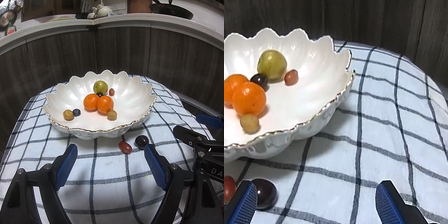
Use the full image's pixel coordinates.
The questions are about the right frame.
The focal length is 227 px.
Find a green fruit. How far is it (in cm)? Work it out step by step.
Position in the image: (272, 63)
Edge pixels: (258, 60), (285, 71)
Size in pixels = √((285 − 258)² + (71 − 60)²) = 29 px
True size ≈ 4.6 cm
Depth = focal length × true size / size in pixels = 227 × 4.6 / 29 = 36.0 cm
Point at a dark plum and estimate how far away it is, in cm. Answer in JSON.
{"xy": [265, 193], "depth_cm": 18.9}
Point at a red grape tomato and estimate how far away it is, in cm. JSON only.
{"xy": [227, 187], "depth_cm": 20.0}
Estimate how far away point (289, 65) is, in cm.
36.8
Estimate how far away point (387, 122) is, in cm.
28.2
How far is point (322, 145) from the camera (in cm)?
25.9
